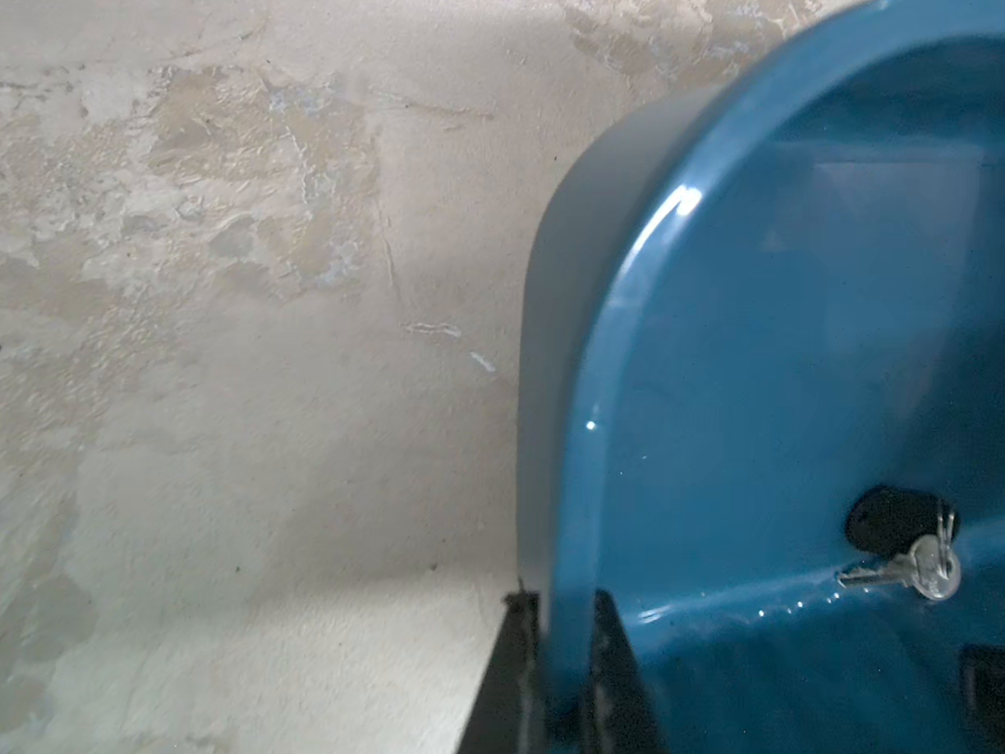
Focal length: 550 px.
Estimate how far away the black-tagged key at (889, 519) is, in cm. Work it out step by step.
True size ≈ 3.6 cm
Opposite edges: (845, 535), (945, 500)
Size in the image = √((945 - 845)² + (535 - 500)²) = 106 px
Depth = focal length · true size / size in the image = 550 · 3.6 / 106 = 18.7 cm
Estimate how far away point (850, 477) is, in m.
0.178
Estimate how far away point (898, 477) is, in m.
0.184
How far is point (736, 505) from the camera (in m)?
0.167
